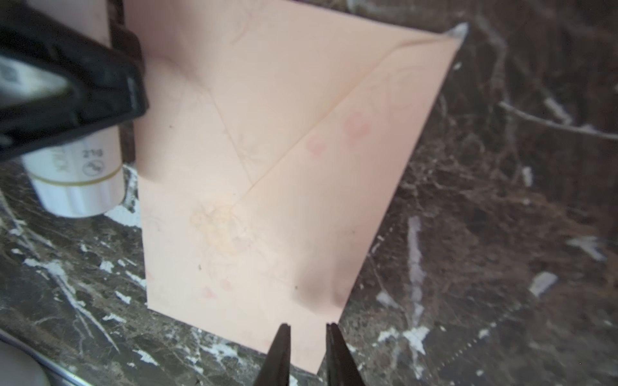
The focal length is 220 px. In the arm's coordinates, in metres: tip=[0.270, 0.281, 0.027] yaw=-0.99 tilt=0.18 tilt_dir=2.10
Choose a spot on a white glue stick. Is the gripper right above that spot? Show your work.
White glue stick: pixel (76, 187)
Where the gripper would land: (310, 287)
Offset right in the image ≈ -0.077 m
Offset up in the image ≈ 0.055 m
Image right, in the arm's axes = (cos(yaw), sin(yaw)) = (cos(-0.99), sin(-0.99)) = (0.549, -0.836)
Image up, in the arm's axes = (-sin(yaw), cos(yaw)) = (0.836, 0.549)
Move = offset right · image right + offset up · image up = -0.077 · (0.549, -0.836) + 0.055 · (0.836, 0.549) = (0.004, 0.095) m
Goal = tip + move = (0.270, 0.281) + (0.004, 0.095) = (0.274, 0.376) m
Distance to move = √(0.004² + 0.095²) = 0.095 m
Lined up (within 0.02 m)? 0.095 ≥ 0.02, so no
